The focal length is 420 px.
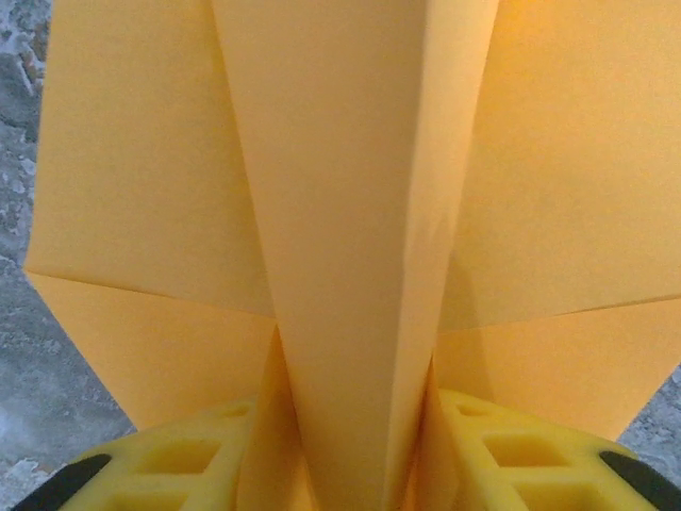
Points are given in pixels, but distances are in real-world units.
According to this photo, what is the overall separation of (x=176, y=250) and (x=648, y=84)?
0.295 ft

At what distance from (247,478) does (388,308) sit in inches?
1.39

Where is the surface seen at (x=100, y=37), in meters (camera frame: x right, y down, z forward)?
(-0.043, -0.038, 0.072)

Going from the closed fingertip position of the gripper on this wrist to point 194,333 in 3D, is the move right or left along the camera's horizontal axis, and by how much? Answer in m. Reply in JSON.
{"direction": "left", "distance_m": 0.030}

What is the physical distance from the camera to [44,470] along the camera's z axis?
9.7 cm

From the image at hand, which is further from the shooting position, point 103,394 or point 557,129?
point 103,394

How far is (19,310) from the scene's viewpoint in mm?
94

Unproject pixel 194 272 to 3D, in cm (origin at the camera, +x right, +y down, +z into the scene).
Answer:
(-2.8, 0.3, 7.8)

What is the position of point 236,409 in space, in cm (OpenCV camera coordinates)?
(-2.1, 2.9, 7.9)

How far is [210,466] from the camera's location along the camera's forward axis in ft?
0.197

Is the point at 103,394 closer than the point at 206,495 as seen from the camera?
No

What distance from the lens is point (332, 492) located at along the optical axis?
0.272ft

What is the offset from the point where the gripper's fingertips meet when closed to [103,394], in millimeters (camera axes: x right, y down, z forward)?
(-57, -3, 2)

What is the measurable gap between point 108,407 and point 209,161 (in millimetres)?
63

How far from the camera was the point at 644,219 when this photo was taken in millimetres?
75

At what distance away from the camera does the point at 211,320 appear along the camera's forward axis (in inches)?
3.12

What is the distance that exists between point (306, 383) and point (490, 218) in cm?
4.5

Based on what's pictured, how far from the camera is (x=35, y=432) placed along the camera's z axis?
0.096 meters

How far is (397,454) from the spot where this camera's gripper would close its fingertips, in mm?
18

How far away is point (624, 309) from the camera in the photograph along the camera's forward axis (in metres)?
0.078

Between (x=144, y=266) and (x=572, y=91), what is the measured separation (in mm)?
84

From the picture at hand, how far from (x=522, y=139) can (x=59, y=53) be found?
0.084m

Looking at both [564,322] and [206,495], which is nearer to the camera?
[206,495]

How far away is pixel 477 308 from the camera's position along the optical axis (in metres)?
0.078
